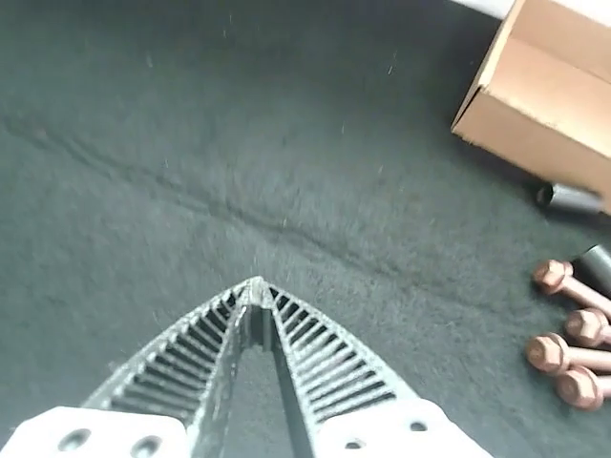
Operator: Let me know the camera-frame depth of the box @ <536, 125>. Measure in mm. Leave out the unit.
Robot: 272
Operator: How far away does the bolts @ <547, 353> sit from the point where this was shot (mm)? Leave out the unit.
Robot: 220
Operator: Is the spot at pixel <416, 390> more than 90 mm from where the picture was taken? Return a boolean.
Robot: true
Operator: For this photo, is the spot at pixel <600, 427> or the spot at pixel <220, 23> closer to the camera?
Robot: spot at pixel <600, 427>
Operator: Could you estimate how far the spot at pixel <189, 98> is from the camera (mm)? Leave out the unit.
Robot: 270
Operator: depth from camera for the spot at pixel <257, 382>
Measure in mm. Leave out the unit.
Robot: 193
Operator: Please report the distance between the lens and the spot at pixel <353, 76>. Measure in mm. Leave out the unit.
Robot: 316
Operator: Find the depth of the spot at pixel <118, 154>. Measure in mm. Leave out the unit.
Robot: 238
